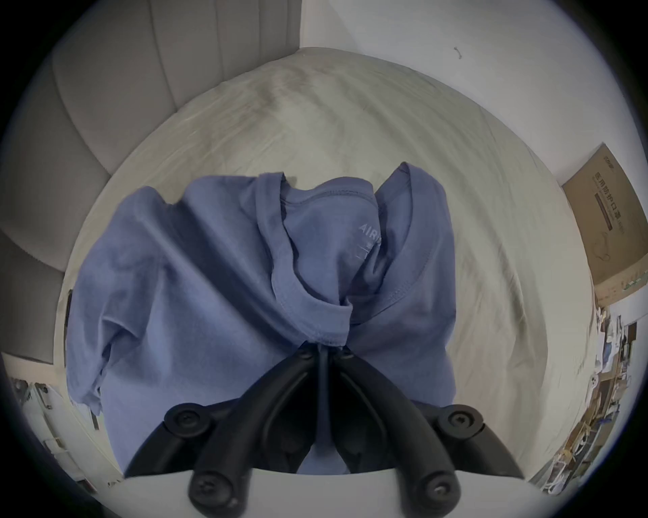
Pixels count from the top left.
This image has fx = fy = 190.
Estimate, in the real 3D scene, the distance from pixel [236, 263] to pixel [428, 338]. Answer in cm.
About 13.7 cm.
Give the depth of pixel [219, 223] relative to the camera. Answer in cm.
The depth is 11.5 cm.
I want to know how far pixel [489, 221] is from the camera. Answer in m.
0.168 m from the camera.
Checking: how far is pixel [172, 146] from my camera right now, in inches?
6.6 in.
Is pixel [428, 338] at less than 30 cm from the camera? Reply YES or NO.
YES
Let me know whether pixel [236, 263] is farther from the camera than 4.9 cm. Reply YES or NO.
YES
